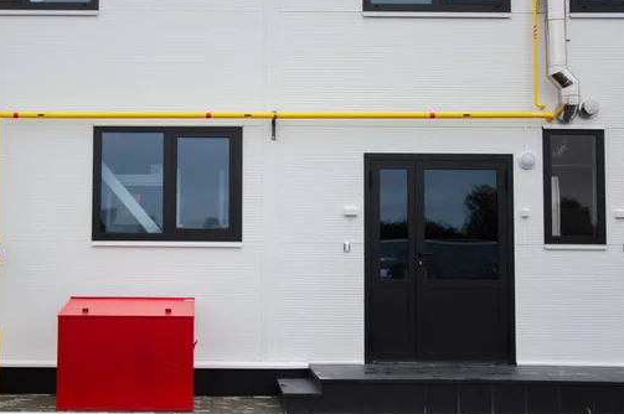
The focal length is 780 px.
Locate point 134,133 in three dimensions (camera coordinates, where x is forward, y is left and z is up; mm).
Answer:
(7239, 1659, 690)

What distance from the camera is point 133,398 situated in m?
6.47

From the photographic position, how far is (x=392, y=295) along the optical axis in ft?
23.9

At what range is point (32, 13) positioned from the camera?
7.21 m

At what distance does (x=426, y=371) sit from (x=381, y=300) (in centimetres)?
79

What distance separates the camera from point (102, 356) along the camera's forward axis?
648 centimetres

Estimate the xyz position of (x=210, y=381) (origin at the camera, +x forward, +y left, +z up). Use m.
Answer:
(7.11, 0.93, -1.59)

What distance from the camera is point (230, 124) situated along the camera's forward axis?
23.8 ft

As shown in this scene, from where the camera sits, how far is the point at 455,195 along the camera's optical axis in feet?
24.2

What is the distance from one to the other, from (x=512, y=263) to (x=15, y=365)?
4.67 metres

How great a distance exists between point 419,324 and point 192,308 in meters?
2.11

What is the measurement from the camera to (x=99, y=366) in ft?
21.2

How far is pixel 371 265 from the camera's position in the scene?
7.28 meters

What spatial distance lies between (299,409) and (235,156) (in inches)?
93.1

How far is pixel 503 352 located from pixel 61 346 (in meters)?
3.95

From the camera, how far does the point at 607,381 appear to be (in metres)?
6.45

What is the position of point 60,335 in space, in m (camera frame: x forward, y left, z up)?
(6.46, 2.10, -1.07)

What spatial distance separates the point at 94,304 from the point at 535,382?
3.80 metres
